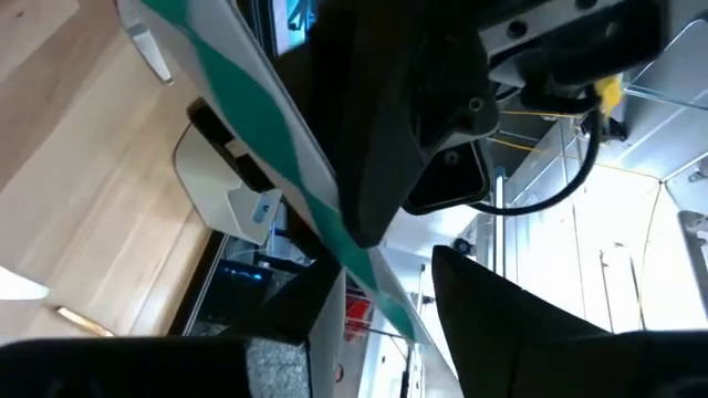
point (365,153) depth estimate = 8.9 cm
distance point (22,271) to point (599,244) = 414.0 cm
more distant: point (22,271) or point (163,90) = Point (163,90)
